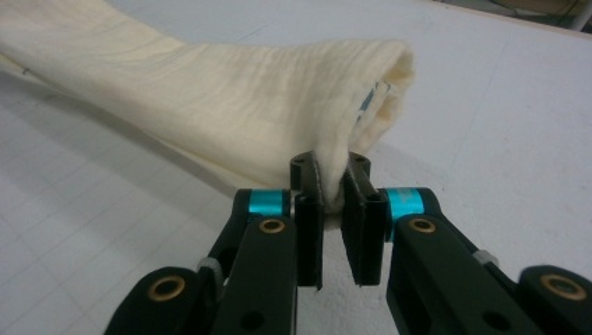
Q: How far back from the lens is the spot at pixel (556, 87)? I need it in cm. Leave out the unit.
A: 22.9
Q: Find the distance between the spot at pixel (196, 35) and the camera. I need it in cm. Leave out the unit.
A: 29.1
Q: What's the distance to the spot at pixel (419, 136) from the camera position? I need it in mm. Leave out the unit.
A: 192
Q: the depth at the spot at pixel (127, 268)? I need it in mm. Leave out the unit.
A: 134
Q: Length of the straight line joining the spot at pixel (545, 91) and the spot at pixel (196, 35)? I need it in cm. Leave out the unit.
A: 29.8
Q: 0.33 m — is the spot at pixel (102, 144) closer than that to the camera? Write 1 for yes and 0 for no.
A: 1
